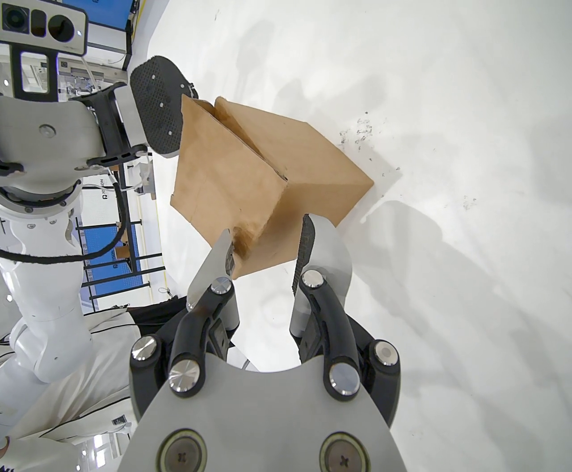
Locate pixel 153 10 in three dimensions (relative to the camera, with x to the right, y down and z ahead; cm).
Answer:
(-125.1, -230.5, 209.3)

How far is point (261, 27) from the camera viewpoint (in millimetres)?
197

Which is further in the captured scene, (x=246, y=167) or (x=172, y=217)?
(x=172, y=217)

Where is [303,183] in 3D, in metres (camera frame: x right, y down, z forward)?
(0.013, -0.020, 0.094)

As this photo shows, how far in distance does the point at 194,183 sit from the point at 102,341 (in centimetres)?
84.0

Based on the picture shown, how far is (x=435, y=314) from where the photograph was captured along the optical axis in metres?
0.119

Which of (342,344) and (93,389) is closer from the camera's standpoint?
(342,344)

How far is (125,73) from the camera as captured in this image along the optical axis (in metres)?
3.261

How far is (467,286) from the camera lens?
0.105 meters

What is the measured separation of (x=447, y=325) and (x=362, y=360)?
84mm

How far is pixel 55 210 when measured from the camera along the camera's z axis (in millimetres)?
187

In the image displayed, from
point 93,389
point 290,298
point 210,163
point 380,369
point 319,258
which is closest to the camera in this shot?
point 380,369

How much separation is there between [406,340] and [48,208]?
0.977ft

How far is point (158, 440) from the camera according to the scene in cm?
4.5

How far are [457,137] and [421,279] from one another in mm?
79

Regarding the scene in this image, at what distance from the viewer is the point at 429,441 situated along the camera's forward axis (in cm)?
12.5

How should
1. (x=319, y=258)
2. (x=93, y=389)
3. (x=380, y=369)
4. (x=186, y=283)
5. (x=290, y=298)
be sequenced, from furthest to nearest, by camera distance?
(x=93, y=389), (x=186, y=283), (x=290, y=298), (x=319, y=258), (x=380, y=369)

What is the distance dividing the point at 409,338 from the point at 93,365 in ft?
2.866

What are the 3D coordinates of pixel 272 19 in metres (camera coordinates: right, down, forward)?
(0.001, -0.190, 0.184)

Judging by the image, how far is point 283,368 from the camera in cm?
24.0

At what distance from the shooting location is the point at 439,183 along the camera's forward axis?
4.32 inches

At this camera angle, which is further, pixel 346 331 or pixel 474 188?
pixel 474 188

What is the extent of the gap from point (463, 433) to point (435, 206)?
13.6 cm
